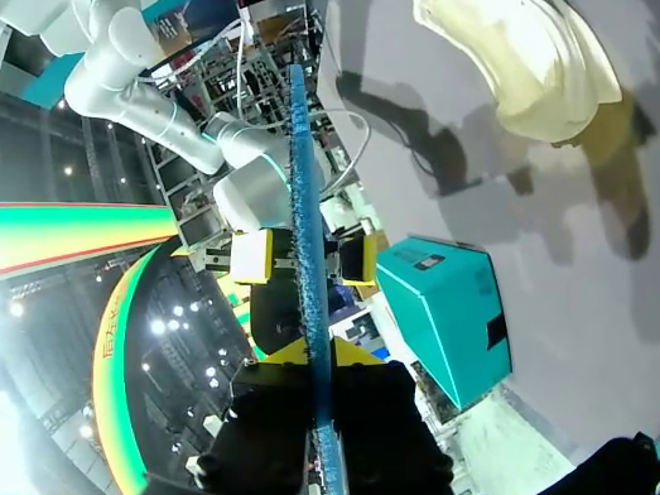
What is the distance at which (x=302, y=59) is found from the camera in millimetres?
2339

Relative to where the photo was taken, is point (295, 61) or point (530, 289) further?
point (295, 61)

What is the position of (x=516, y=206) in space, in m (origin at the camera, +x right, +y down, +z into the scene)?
(0.242, -0.052, 0.283)

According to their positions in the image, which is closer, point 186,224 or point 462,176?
point 462,176

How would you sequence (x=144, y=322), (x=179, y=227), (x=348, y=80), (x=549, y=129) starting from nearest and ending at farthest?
(x=549, y=129), (x=348, y=80), (x=179, y=227), (x=144, y=322)

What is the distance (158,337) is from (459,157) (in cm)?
611.8

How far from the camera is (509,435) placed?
204.7cm

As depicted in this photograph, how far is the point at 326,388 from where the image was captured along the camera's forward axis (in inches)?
3.38

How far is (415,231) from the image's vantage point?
2.278 feet

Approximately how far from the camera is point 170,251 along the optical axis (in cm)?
556.1

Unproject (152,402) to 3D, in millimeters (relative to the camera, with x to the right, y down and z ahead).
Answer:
(-3476, 3035, 3695)

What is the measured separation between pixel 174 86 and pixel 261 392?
2.990m

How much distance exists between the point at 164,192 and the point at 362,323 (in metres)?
5.999

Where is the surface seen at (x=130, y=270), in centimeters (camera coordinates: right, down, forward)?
(-419.5, 52.0, 447.0)

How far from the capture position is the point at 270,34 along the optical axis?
219.5cm

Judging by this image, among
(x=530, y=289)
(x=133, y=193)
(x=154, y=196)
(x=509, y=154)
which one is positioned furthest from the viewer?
(x=154, y=196)

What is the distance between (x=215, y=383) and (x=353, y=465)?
7.350 m

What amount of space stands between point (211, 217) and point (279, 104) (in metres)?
1.252

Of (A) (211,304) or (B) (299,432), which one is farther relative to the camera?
(A) (211,304)

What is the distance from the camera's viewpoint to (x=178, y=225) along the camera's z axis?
2.203 metres

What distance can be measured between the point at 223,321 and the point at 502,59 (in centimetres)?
751.3

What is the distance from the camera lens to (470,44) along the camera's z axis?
133 millimetres

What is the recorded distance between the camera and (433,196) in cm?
50.4
